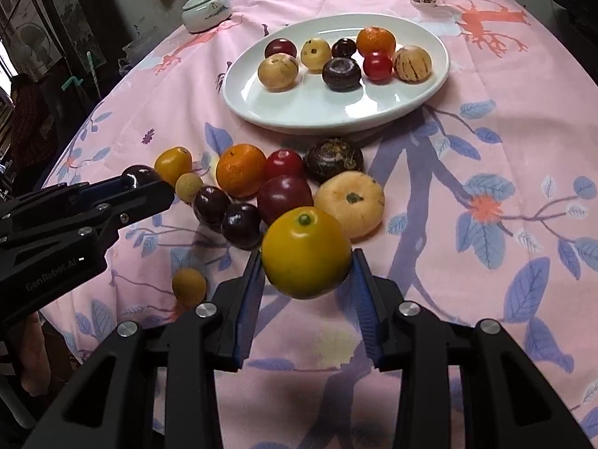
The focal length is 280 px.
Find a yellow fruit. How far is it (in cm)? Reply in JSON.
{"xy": [306, 245], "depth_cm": 10.3}
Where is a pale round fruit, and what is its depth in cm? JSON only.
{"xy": [276, 70], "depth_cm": 28.1}
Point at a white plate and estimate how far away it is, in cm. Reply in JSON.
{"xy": [308, 109], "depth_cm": 27.2}
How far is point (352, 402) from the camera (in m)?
0.10
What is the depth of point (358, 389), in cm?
10.7
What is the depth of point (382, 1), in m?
0.44
